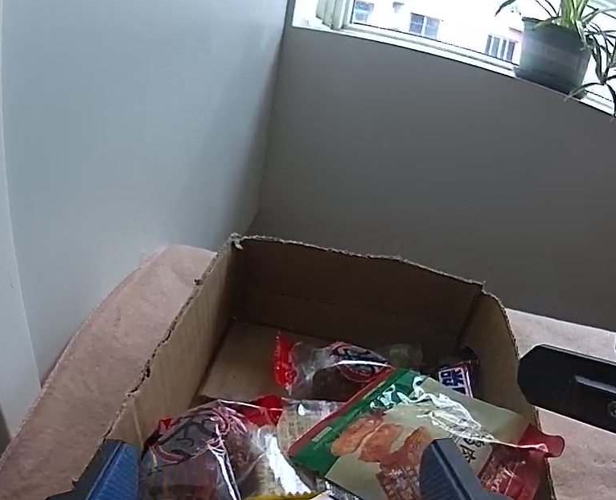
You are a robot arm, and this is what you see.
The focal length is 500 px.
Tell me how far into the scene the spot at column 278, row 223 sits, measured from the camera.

852 mm

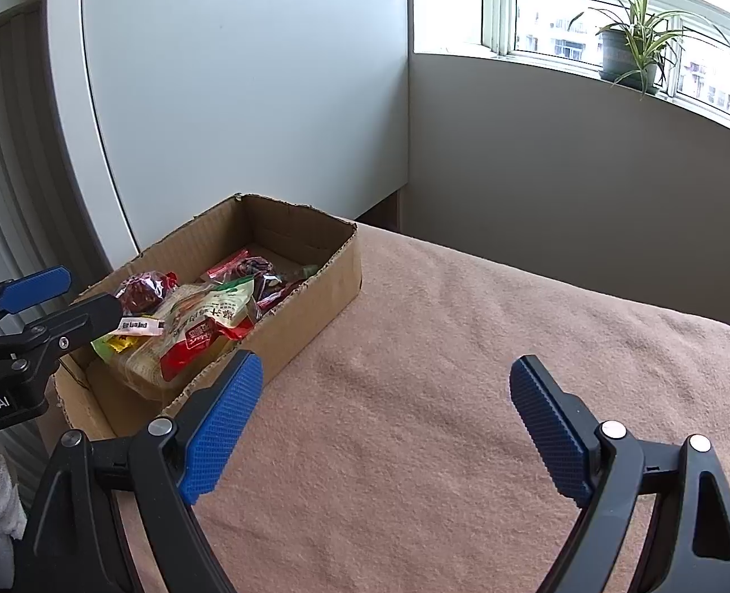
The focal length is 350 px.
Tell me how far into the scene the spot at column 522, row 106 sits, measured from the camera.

548 mm

